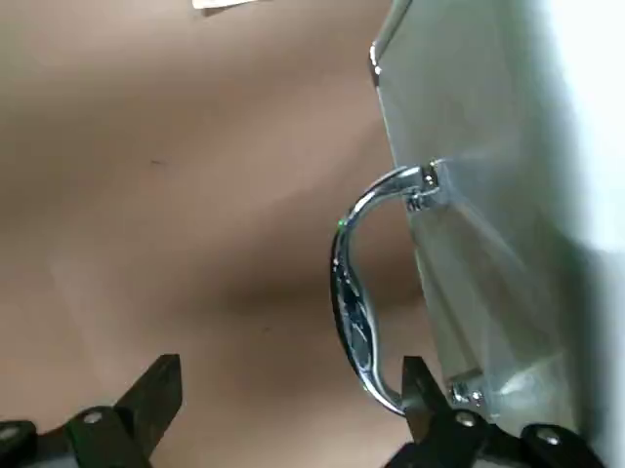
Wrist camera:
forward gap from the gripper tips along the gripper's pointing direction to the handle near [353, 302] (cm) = 1.9
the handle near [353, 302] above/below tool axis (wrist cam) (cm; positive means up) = +2.0
